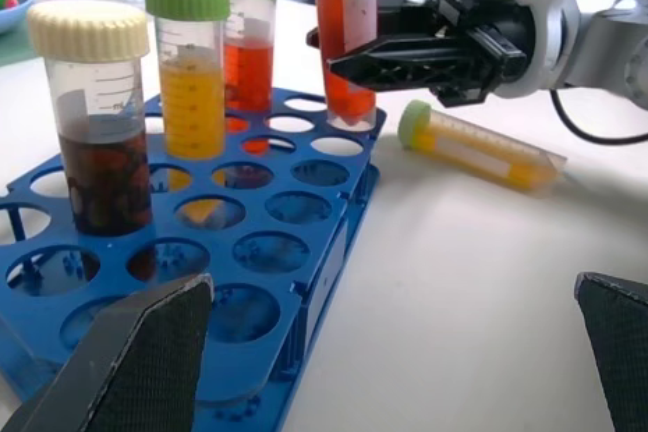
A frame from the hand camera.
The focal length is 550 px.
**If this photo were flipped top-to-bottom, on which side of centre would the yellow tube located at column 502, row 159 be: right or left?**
right

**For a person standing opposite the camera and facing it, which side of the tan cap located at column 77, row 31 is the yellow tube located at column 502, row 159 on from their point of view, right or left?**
left

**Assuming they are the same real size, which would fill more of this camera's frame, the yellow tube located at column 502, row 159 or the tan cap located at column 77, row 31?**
the tan cap

